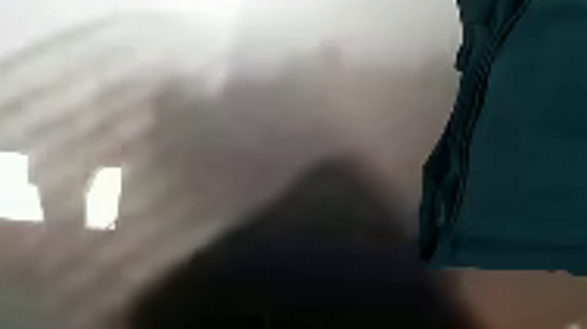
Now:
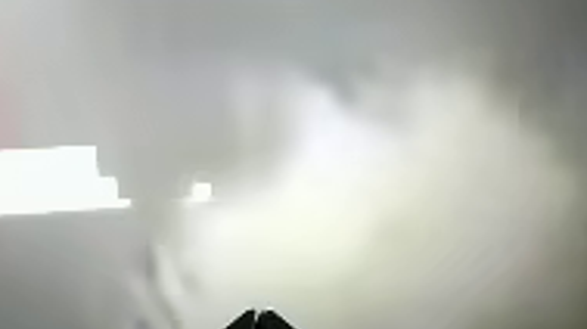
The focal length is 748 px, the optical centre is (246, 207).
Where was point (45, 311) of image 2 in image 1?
[49, 321]
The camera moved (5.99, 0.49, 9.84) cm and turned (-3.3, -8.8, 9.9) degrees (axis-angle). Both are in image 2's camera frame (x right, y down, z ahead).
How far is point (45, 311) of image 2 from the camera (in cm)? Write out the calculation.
Match in image 1: (49, 321)
Lens distortion: small
Corrected for the turn = (49, 321) rotated by (3.3, 8.8, -9.9) degrees = (186, 296)
Disparity in x = 186 - 45 = 141 px
Pixels from centre = 186 - 246 = -60 px
Depth = (focal length * move right - pixels from centre * move ahead) / disparity = (748 * 5.99 - (-60) * 9.84) / 141 = (4480.52 - (-590.4)) / 141 = 5070.92 / 141 = 36.0 cm
